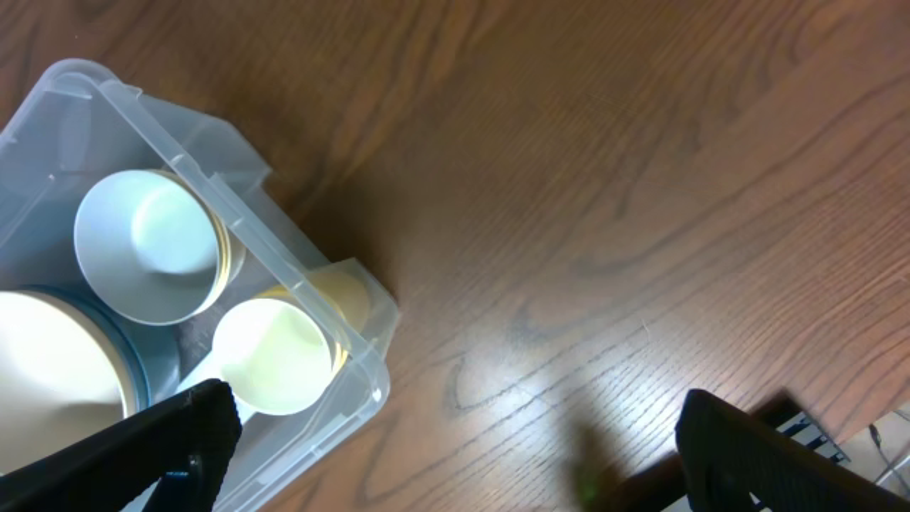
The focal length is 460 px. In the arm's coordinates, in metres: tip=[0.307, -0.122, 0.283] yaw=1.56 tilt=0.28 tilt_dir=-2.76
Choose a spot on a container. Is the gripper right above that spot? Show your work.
Container: pixel (90, 128)
Where the gripper would land: (491, 235)
Offset right in the image ~ -0.270 m
Offset up in the image ~ 0.081 m
Image right, in the arm's axes = (cos(yaw), sin(yaw)) = (cos(1.56), sin(1.56)) = (0.011, 1.000)
Image up, in the arm's axes = (-sin(yaw), cos(yaw)) = (-1.000, 0.011)
Move = offset right * image right + offset up * image up = -0.270 * (0.011, 1.000) + 0.081 * (-1.000, 0.011) = (-0.084, -0.269) m
Target = tip + move = (0.307, -0.122) + (-0.084, -0.269) = (0.223, -0.391) m
Distance to move = sqrt((-0.084)**2 + (-0.269)**2) = 0.282 m
Lined up (within 0.02 m)? 0.282 >= 0.02, so no
